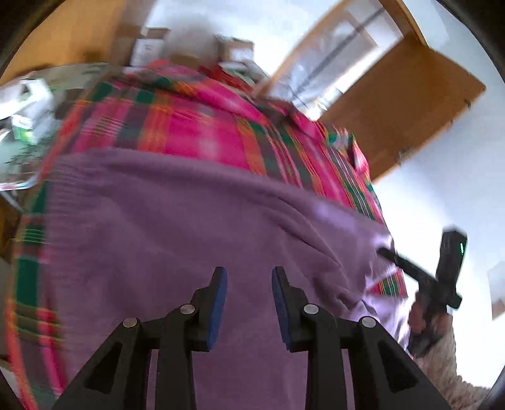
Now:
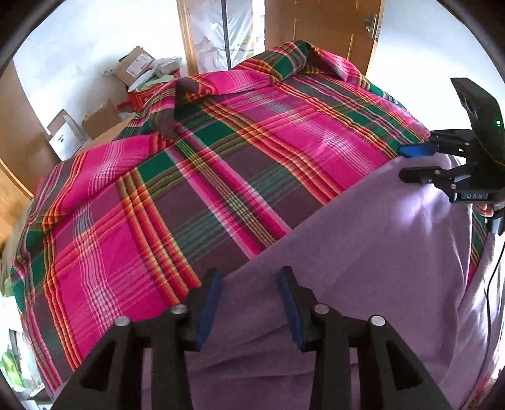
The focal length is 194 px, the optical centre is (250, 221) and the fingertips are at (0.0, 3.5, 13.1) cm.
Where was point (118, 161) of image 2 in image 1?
[240, 108]
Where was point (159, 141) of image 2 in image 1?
[262, 120]
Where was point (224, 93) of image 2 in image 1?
[300, 129]
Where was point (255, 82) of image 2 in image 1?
[315, 136]
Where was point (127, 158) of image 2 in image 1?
[244, 111]
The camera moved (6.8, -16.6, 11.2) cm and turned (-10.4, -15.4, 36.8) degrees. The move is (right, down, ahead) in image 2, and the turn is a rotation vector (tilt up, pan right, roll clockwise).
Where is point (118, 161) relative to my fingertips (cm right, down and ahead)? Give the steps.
Same point in image 1: (240, 108)
Lens distortion: too large to triangulate
Depth ≈ 17.5 cm
Right of the camera ≈ -14.9 cm
Down from the camera ≈ -6.9 cm
Offset = (right, down, depth) - fingertips = (-14.9, -6.9, 17.5) - (0.0, 3.5, 13.1) = (-14.9, -10.4, 4.4) cm
Between the fingers? no
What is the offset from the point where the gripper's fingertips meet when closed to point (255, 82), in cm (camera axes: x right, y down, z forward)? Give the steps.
Same point in image 1: (315, 136)
Lens distortion: significant, but it mostly cancels in the depth
With the camera's turn undone = (315, 136) rotated by (10.4, 15.4, -36.8) degrees = (293, 34)
Disparity in y = 34 - 82 = -48 px
Pixels from centre = 34 - 221 = -187 px
Depth = (focal length * move down - pixels from centre * move ahead) / disparity = (194 * (-16.6) - (-187) * 11.2) / (-48) = (-3220.4 - (-2094.4)) / (-48) = -1126 / (-48) = 23.5 cm
Right of the camera ≈ 0.7 cm
Down from the camera ≈ -20.8 cm
Offset = (right, down, depth) - fingertips = (0.7, -20.8, 23.5) - (0.0, 3.5, 13.1) = (0.7, -24.3, 10.4) cm
Between the fingers? no
